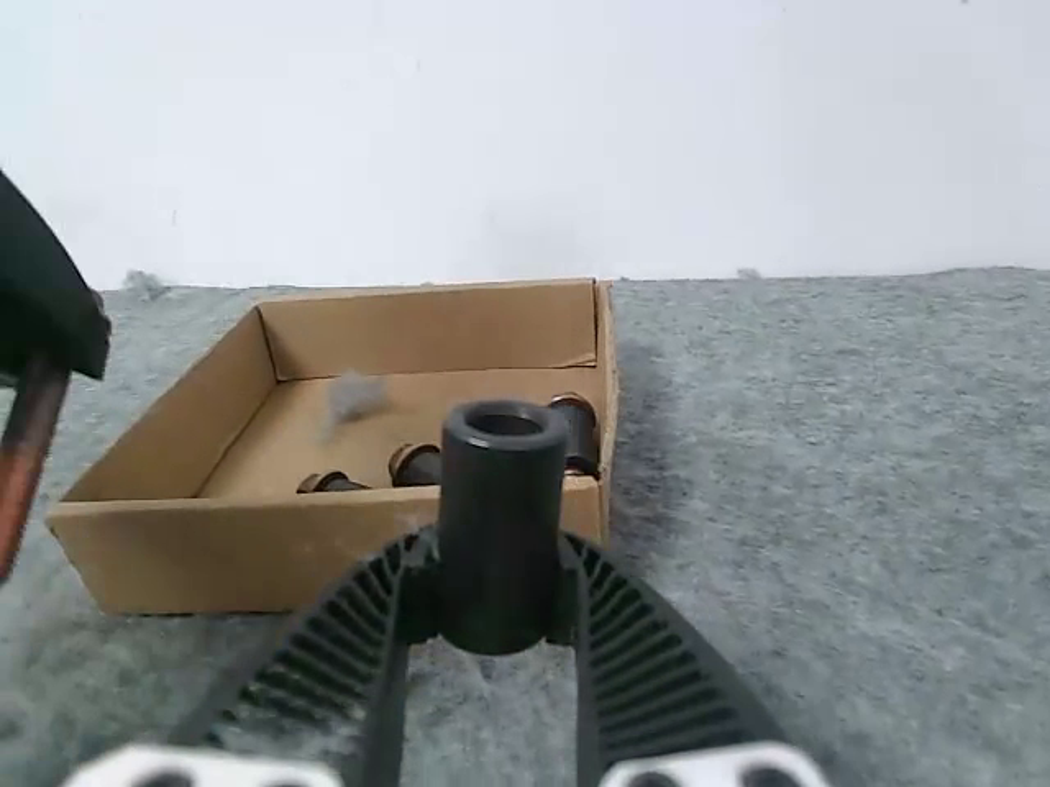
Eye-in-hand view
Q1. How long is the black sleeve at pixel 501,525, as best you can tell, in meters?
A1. close to 0.039m

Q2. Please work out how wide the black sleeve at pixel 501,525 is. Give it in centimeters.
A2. Close to 1.8cm.

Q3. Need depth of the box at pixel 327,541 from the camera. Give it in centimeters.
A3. The box at pixel 327,541 sits about 20.4cm away.

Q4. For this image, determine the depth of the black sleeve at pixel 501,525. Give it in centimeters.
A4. About 10.4cm from the camera.

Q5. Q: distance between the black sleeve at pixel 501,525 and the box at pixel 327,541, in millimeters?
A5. Roughly 115mm.

